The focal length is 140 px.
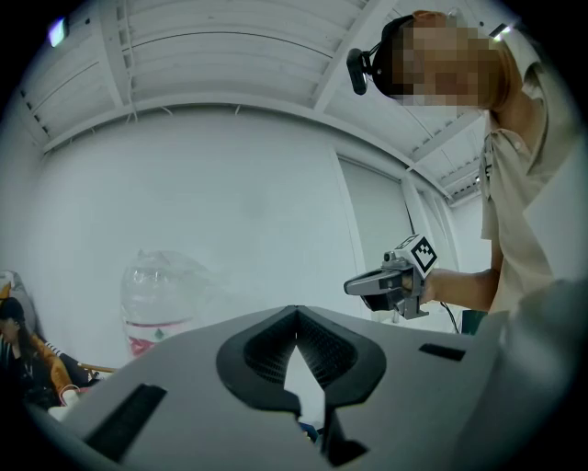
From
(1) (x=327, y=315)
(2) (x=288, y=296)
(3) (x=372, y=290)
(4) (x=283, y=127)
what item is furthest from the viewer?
(4) (x=283, y=127)

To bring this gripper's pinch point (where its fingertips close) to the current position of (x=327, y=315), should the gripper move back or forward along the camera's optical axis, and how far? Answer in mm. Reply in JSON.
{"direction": "back", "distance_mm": 20}

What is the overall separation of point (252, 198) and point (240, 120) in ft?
2.95

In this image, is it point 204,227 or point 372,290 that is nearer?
point 372,290

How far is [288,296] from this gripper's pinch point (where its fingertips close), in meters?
0.68

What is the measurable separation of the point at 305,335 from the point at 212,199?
2.895 ft

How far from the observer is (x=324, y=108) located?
3.531ft

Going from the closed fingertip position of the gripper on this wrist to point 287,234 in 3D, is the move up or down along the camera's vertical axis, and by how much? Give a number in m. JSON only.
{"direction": "up", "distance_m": 0.059}

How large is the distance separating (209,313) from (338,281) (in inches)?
30.20

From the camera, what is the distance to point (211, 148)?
0.86 m

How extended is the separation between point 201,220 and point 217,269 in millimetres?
293

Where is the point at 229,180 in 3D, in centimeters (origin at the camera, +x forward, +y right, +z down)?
(82.4, -42.4, -35.5)

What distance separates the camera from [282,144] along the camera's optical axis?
1.07 m

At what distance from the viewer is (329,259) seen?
87.5 centimetres

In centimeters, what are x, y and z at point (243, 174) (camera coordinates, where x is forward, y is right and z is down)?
(87.0, -34.3, -41.4)

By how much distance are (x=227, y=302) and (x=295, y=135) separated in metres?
1.46

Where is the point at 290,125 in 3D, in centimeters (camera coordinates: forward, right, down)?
(122.2, -3.6, -113.9)

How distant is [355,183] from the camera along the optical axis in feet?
4.84

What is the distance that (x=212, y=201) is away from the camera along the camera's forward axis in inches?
29.55

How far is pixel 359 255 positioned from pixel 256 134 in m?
1.31

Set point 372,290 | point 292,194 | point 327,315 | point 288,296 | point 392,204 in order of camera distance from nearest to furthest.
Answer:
1. point 327,315
2. point 372,290
3. point 288,296
4. point 292,194
5. point 392,204

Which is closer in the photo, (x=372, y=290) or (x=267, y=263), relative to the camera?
(x=372, y=290)

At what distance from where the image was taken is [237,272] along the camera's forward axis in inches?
26.83

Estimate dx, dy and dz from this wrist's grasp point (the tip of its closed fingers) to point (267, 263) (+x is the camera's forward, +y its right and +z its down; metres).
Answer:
(0.637, -0.154, 0.104)

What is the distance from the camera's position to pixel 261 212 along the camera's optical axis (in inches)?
32.53

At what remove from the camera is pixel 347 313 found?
80.2 centimetres
